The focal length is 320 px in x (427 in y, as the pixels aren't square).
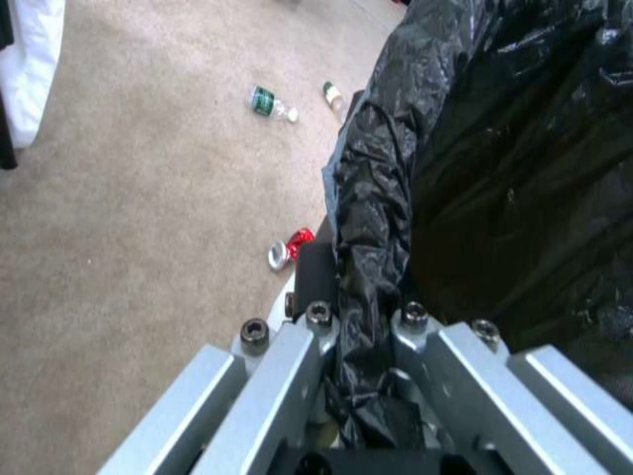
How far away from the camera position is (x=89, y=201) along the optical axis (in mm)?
640

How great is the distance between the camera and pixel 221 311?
638 mm

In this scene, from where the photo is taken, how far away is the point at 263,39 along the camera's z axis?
1.36 metres

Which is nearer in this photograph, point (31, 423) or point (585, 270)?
point (585, 270)

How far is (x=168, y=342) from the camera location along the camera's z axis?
56.5 cm

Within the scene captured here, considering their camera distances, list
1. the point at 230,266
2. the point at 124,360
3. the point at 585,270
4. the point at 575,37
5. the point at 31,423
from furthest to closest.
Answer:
the point at 230,266
the point at 124,360
the point at 31,423
the point at 585,270
the point at 575,37

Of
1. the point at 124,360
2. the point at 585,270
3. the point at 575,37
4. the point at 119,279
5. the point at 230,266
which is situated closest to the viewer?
the point at 575,37

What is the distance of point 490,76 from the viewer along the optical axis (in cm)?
16.2

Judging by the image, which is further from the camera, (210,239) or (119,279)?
(210,239)

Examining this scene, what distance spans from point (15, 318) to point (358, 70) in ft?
4.98

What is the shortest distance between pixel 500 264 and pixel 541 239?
0.02 metres

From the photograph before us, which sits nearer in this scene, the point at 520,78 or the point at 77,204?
the point at 520,78

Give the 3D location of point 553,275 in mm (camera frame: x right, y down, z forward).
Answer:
(140, 17, 188)

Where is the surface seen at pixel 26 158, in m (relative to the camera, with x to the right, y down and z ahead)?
(-0.578, -0.118, 0.632)

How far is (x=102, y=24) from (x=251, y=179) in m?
0.60

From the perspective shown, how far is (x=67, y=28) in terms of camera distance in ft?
2.83

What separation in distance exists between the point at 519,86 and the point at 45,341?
0.64 m

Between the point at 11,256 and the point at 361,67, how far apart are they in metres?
1.53

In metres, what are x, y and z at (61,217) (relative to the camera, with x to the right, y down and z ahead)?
(-0.483, -0.029, 0.600)

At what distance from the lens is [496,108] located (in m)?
0.17

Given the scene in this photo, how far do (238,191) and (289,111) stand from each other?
362mm

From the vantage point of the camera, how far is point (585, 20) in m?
0.15

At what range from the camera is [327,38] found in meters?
1.69
